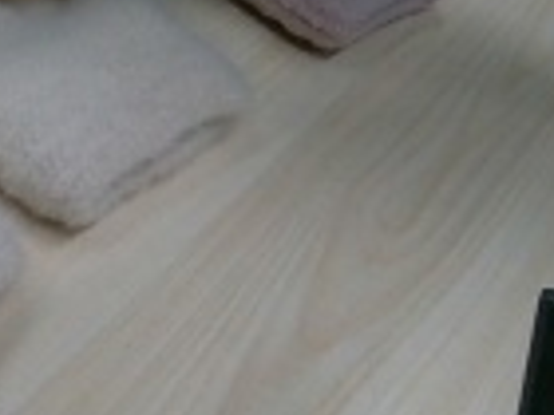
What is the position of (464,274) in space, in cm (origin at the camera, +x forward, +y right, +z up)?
(23.2, 4.7, -1.8)

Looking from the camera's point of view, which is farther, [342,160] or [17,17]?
[342,160]

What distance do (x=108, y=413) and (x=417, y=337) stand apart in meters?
0.080

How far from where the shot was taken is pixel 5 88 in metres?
0.199

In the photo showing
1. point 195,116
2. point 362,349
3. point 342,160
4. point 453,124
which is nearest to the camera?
point 362,349

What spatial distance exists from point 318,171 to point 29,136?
0.274 ft

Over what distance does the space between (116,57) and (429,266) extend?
0.316 ft

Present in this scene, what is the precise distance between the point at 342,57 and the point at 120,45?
84 millimetres

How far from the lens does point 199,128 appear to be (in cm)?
22.6

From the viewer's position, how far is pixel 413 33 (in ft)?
1.015

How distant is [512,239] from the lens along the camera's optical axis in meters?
0.250

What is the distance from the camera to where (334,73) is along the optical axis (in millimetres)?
277

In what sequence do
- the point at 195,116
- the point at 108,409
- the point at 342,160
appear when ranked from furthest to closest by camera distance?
the point at 342,160 > the point at 195,116 > the point at 108,409

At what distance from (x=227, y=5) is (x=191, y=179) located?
84 mm

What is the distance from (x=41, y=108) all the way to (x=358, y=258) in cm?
8.7

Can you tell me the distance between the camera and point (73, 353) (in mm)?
172

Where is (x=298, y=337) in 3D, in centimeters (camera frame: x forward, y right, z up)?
(19.7, 0.4, -3.0)

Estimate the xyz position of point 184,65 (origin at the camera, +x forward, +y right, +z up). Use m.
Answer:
(0.230, -0.025, 0.037)

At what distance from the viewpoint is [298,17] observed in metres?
0.271

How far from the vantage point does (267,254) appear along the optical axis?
21.2 centimetres

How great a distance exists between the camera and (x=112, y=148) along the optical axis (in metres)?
0.198

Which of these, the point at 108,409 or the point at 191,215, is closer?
the point at 108,409
